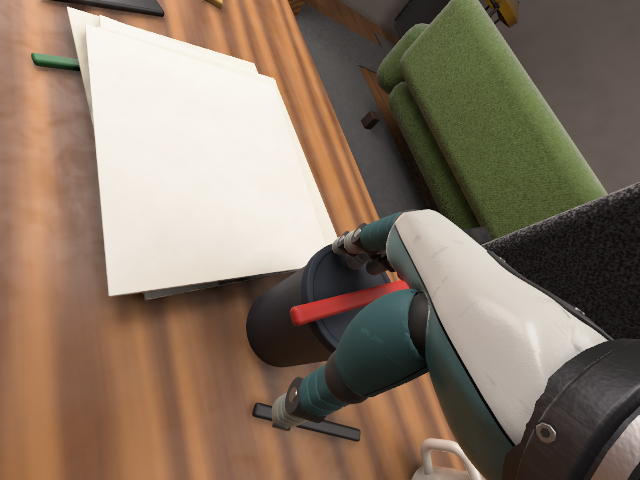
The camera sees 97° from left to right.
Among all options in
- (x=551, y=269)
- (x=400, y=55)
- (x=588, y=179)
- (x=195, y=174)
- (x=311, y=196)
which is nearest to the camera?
(x=195, y=174)

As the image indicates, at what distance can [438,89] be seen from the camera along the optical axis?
1.60 m

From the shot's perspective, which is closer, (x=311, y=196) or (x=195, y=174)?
(x=195, y=174)

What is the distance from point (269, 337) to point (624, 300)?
54.8 centimetres

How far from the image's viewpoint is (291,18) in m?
0.63

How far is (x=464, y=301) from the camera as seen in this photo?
3.10 inches

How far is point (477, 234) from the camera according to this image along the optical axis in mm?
926

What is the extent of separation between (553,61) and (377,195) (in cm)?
344.7

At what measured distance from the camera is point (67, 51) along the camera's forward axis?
30.7 centimetres

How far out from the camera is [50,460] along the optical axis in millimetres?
187

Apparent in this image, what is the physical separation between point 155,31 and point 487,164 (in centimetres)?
151.5

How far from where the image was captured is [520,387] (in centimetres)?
6.0

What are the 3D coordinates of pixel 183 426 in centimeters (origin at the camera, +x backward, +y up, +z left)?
(-23.3, -15.4, 11.2)

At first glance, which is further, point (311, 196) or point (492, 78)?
point (492, 78)

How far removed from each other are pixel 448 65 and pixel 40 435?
1954 millimetres

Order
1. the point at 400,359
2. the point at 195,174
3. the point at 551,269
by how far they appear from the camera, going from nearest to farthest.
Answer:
the point at 400,359 < the point at 195,174 < the point at 551,269

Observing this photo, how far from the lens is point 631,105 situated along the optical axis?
9.845ft

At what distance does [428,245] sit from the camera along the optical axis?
106 mm

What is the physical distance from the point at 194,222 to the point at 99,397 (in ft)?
0.52

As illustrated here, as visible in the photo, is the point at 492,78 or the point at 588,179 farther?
the point at 492,78

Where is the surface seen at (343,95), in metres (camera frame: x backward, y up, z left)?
(-2.207, 1.125, -0.183)

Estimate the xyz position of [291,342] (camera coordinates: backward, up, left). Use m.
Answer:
(-0.232, -0.084, 0.023)

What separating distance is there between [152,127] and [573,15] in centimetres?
496.8
